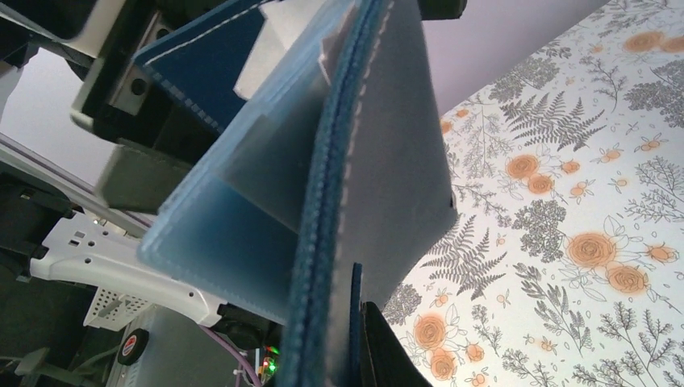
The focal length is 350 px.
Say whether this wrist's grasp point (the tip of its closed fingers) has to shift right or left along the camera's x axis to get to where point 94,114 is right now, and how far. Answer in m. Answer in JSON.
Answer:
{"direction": "left", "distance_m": 0.087}

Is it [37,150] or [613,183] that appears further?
[37,150]

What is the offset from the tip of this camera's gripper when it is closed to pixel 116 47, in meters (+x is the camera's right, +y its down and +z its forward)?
(-0.081, -0.086, 0.024)

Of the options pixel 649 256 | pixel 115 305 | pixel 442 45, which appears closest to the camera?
pixel 649 256

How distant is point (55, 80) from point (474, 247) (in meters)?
0.675

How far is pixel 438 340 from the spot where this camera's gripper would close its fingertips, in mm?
348

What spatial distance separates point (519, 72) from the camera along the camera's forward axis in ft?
1.892

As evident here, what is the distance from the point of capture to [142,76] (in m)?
0.127

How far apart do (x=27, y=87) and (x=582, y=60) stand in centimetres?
85.5

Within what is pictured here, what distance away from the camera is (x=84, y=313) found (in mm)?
1907

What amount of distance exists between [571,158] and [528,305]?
20.0 cm

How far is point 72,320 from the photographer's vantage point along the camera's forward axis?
184.4 cm

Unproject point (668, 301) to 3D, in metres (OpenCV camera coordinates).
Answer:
(0.284, 0.092, 0.301)

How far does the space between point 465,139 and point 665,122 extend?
0.791 feet

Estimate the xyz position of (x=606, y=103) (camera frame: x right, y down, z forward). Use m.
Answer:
(0.344, -0.121, 0.447)

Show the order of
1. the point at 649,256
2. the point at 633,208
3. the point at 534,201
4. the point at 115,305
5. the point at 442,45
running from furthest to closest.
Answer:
the point at 115,305 → the point at 442,45 → the point at 534,201 → the point at 633,208 → the point at 649,256

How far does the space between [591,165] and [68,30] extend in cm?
49.2

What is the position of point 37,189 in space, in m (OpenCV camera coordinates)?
(-0.315, -0.007, 0.352)

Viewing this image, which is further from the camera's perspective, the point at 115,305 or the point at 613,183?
the point at 115,305

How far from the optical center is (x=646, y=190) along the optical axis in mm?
360

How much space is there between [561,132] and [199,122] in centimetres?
47.8

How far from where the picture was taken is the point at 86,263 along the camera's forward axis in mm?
356

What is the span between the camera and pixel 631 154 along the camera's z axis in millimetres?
391

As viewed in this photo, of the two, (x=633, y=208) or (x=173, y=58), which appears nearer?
(x=173, y=58)

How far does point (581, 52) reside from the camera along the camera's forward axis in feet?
1.718

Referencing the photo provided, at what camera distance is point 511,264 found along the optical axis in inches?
15.74

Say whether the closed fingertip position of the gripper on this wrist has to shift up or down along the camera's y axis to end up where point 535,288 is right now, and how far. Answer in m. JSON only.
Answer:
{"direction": "down", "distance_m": 0.065}
